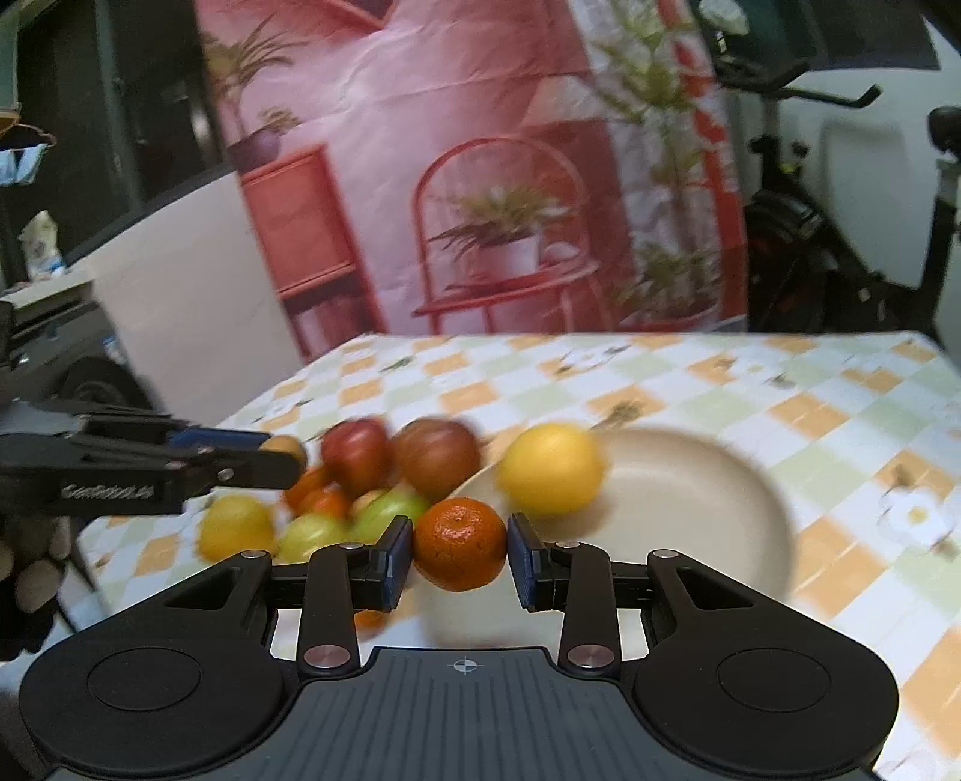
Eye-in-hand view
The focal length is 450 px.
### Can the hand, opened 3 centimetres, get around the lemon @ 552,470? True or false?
false

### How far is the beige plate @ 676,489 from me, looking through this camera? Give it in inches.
Its depth is about 9.7 inches.

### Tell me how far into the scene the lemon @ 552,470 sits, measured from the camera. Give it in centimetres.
The camera is 24.0 centimetres from the lemon @ 552,470.

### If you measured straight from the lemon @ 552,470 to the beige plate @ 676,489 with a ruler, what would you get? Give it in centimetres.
approx 8.2 centimetres

